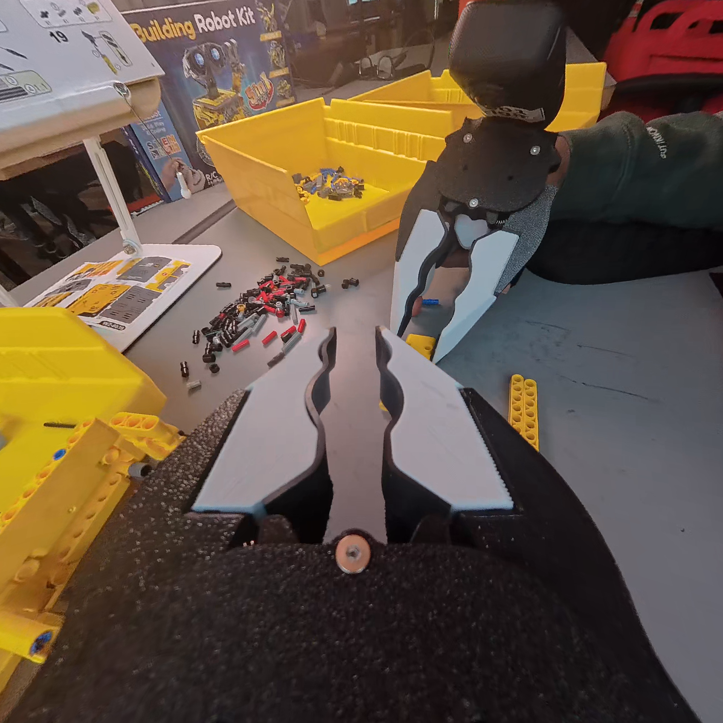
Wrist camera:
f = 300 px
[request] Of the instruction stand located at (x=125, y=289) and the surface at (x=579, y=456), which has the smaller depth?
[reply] The surface at (x=579, y=456), it seems.
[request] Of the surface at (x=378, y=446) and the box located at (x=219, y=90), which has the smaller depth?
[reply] The surface at (x=378, y=446), it seems.
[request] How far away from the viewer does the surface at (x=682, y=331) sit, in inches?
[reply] It's roughly 9.0 in from the lens.
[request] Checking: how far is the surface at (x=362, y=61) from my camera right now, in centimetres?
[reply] About 80.1 cm from the camera.
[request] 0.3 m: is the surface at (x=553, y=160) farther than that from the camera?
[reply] No
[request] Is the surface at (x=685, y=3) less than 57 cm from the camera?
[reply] No
